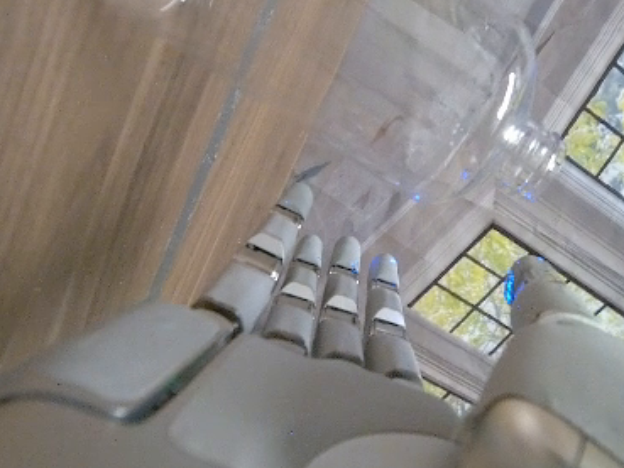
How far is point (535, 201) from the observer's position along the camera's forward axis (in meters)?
0.472

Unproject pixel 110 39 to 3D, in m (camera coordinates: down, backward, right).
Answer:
(-0.065, -0.162, -0.072)

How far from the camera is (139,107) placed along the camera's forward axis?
195 mm

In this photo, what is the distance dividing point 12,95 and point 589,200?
561 millimetres

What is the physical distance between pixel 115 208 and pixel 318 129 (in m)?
0.343

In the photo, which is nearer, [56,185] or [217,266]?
[56,185]

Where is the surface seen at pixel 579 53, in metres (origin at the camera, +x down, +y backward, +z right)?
(-0.208, -0.431, 0.330)

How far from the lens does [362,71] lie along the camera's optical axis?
1.625ft

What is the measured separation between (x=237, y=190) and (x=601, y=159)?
454 millimetres

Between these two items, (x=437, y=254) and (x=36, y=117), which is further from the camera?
(x=437, y=254)

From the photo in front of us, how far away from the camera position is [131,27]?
0.168 metres

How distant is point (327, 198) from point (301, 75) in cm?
18.6

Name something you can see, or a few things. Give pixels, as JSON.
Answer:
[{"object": "bottle", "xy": [425, 105]}]

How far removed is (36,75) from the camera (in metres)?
0.143

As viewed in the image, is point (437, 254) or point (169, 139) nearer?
point (169, 139)

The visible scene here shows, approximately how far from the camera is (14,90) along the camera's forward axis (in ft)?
0.456

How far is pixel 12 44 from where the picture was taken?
0.132m

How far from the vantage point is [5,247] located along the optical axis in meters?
0.164
